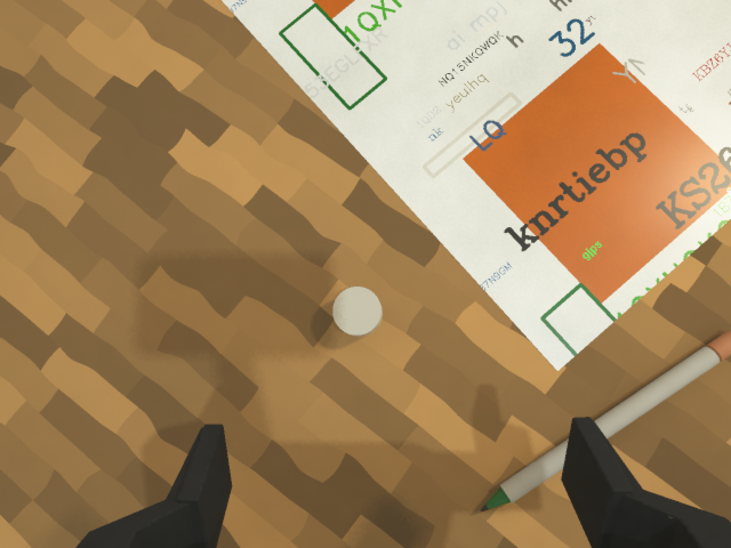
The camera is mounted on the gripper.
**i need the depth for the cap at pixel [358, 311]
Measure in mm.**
That's 211 millimetres.

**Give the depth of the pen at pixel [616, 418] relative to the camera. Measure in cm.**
Around 20.2 centimetres.

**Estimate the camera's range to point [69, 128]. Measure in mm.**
Approximately 244 millimetres.

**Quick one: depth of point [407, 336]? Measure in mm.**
Its depth is about 219 millimetres.

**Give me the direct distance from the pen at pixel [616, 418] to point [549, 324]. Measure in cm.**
Estimated: 4.1 centimetres.

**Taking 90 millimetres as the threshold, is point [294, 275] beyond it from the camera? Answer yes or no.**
Yes

